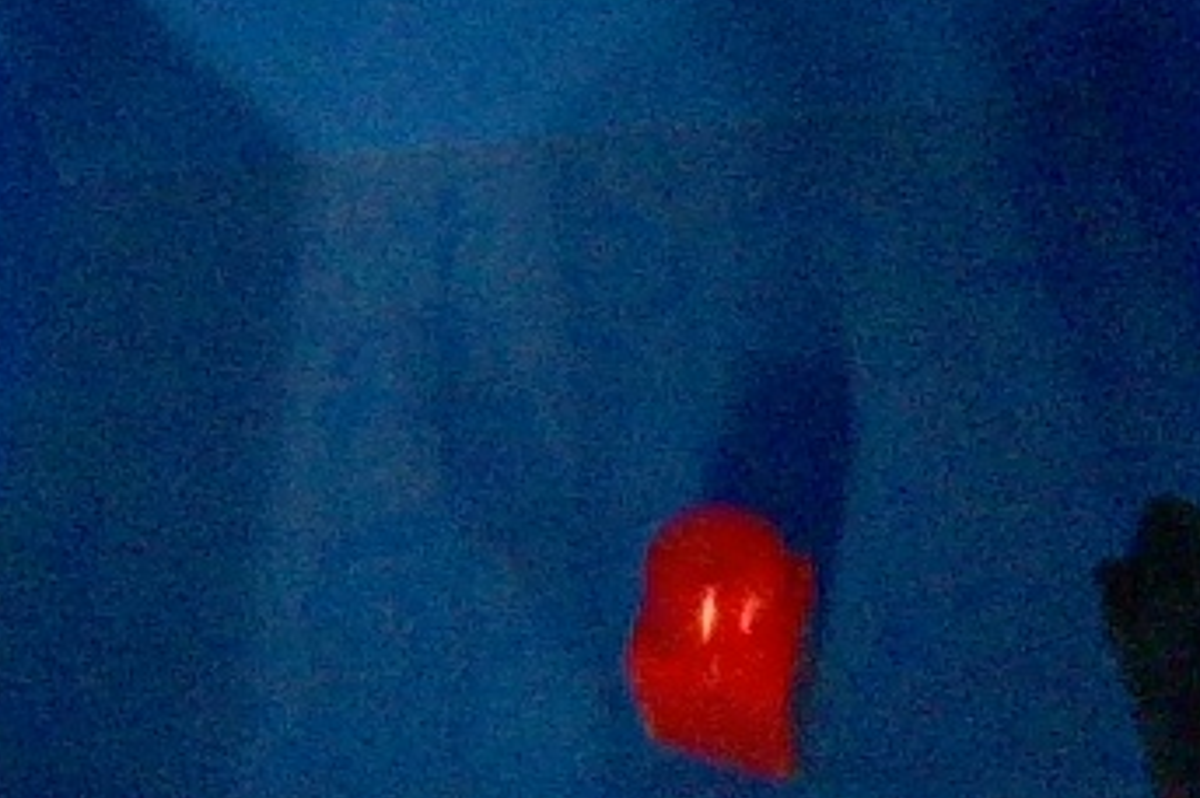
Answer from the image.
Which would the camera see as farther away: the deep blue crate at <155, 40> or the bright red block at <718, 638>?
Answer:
deep blue crate
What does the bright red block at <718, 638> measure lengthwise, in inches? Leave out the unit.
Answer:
2.1
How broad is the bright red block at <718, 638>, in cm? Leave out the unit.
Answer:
3.3
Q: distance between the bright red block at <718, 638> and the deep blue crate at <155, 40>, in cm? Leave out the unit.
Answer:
22.8
